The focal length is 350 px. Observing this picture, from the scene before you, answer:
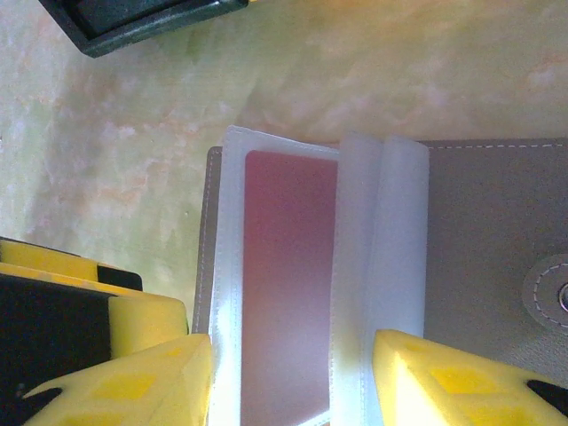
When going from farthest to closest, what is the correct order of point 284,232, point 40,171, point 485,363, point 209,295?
point 40,171 > point 209,295 > point 284,232 > point 485,363

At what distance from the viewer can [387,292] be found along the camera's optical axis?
0.348ft

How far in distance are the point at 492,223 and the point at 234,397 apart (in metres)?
0.098

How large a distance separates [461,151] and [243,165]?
78 millimetres

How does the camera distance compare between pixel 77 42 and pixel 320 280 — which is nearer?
pixel 320 280

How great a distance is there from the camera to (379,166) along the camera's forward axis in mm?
113

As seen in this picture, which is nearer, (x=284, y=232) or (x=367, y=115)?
(x=284, y=232)

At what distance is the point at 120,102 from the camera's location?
9.10 inches

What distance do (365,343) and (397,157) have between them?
60mm

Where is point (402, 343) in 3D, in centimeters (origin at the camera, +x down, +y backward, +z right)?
(3.1, -8.1, 2.7)

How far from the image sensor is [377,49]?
138 mm

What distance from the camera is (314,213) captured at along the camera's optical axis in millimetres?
104

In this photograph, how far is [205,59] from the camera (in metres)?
0.190

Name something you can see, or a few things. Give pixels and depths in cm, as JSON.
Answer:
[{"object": "card holder", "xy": [497, 231], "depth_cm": 11.4}, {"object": "reddish credit card", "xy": [288, 294], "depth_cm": 9.6}]

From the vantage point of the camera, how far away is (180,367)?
0.072 metres

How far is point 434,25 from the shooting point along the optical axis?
12.7cm

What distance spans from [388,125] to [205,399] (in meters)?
0.113

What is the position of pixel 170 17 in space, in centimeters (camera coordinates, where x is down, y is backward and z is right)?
(-9.0, -15.7, -5.3)
